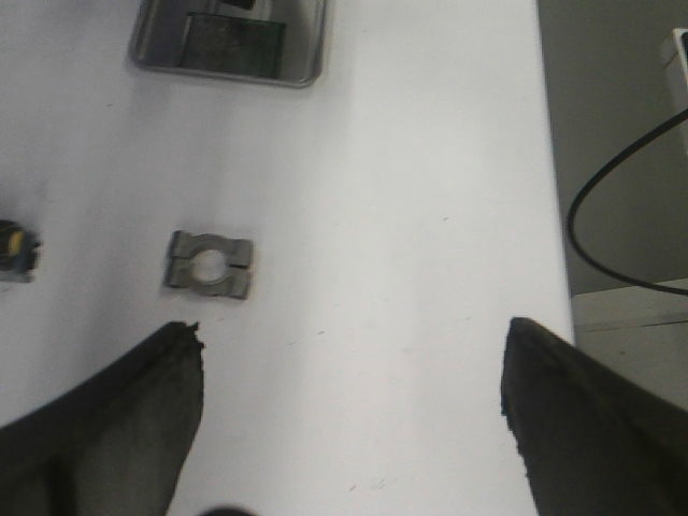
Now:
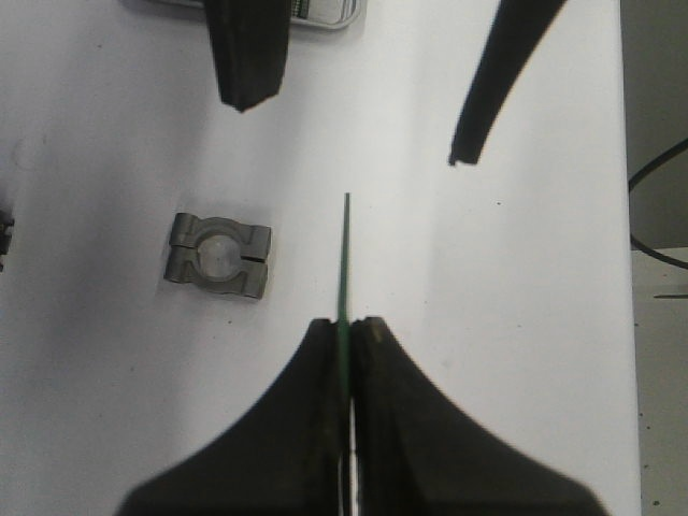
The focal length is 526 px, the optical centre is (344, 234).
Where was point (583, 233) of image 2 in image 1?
[516, 239]
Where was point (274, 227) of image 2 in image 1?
[256, 241]
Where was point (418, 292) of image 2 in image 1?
[378, 292]
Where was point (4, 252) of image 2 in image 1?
[34, 266]
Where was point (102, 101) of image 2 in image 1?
[115, 147]
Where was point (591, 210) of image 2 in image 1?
[523, 220]
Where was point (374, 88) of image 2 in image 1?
[338, 130]
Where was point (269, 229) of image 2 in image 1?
[250, 242]
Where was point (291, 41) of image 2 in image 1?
[269, 96]
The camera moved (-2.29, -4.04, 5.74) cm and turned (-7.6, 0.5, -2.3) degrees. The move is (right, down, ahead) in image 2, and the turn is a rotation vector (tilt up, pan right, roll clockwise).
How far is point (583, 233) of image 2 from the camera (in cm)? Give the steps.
Same point in image 1: (516, 239)
Lens distortion: small
Without the rotation = (516, 239) rotated by (7.6, -0.5, 2.3) degrees = (513, 176)
Shift in x = 513 - 583 = -70 px
Pixels from centre = 513 - 344 = 169 px
Depth = (focal length * move right - pixels from centre * move ahead) / shift = (526 * (-2.29) - 169 * 5.74) / (-70) = (-1204.54 - 970.06) / (-70) = -2174.6 / (-70) = 31.1 cm
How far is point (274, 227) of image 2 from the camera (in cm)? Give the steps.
Same point in image 1: (256, 241)
Lens distortion: small
Without the rotation = (256, 241) rotated by (7.6, -0.5, 2.3) degrees = (252, 167)
Shift in y = 167 - 227 = -60 px
Pixels from centre = 167 - 234 = -67 px
Depth = (focal length * move down - pixels from centre * move ahead) / shift = (526 * (-4.04) - (-67) * 5.74) / (-60) = (-2125.04 - (-384.58)) / (-60) = -1740.46 / (-60) = 29.0 cm
